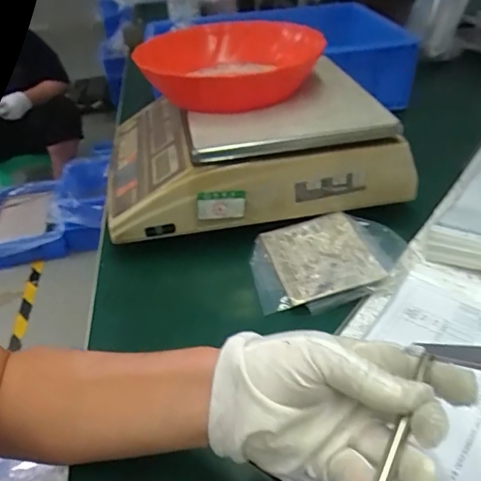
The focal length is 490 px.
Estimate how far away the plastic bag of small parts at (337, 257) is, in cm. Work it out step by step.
Edges: (255, 286), (406, 242)
True size ≈ 15.5 cm
Size in the image = √((406 - 255)² + (286 - 242)²) = 157 px
Depth = focal length × true size / size in the image = 490 × 15.5 / 157 = 48.4 cm
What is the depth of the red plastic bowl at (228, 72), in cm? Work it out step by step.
Edges: (132, 60), (326, 39)
True size ≈ 21.5 cm
Size in the image = √((326 - 132)² + (60 - 39)²) = 195 px
Depth = focal length × true size / size in the image = 490 × 21.5 / 195 = 54.0 cm
